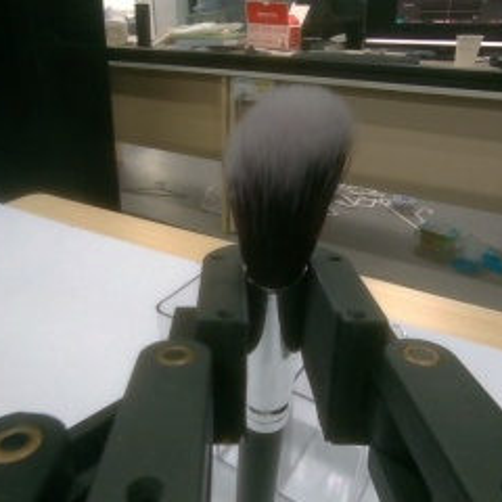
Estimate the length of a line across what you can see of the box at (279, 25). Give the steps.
True span: about 21.1 cm
Edges: (248, 23), (300, 27)
Span in pixels = sqrt((300 - 248)^2 + (27 - 23)^2) = 52 px
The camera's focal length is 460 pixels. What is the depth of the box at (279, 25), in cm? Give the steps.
Distance = focal length * true span / span in pixels = 460 * 21.1 / 52 = 186.7 cm
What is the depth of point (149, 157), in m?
2.915
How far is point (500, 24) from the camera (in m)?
1.522
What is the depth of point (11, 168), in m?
1.355
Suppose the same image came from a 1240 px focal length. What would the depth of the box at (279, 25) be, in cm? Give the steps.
Distance = focal length * true span / span in pixels = 1240 * 21.1 / 52 = 503.2 cm
